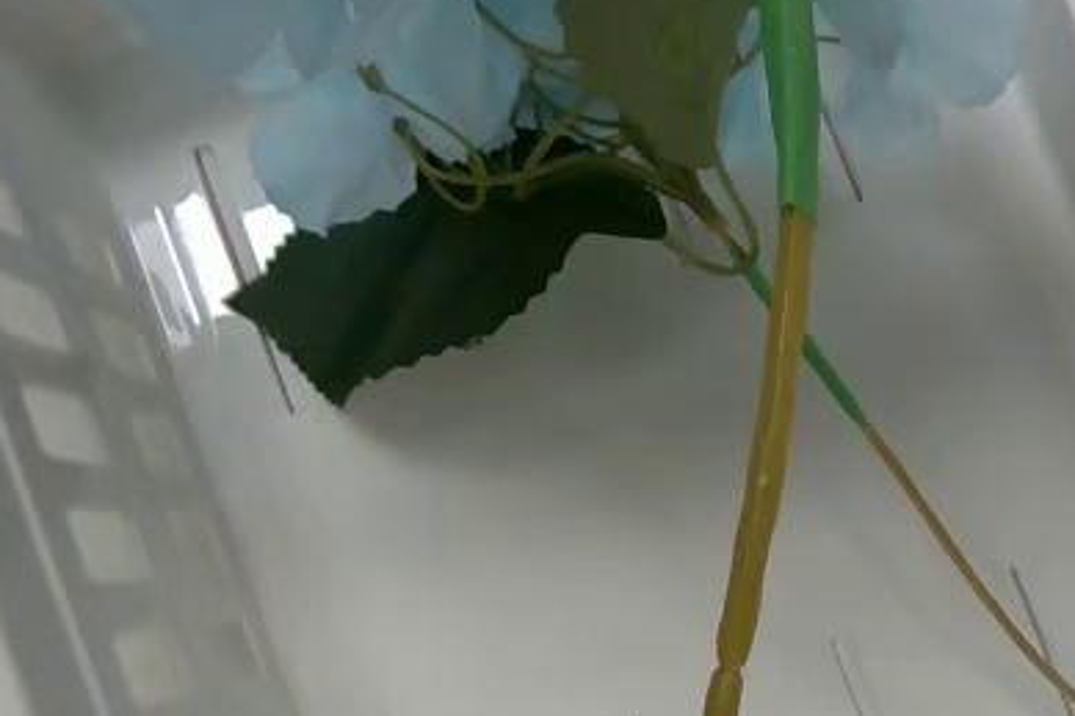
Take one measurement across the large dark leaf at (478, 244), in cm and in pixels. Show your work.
Physical span ≈ 9.8 cm
Opposite edges: (274, 340), (620, 178)
Apparent span = √((620 - 274)² + (340 - 178)²) = 382 px
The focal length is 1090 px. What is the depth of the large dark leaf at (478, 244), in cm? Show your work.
Depth = focal length × physical span / apparent span = 1090 × 9.8 / 382 = 28.0 cm
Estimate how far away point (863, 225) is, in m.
0.291
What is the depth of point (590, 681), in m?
0.279
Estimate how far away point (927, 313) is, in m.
0.290
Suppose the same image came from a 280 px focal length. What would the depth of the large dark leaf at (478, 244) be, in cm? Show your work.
Depth = focal length × physical span / apparent span = 280 × 9.8 / 382 = 7.2 cm
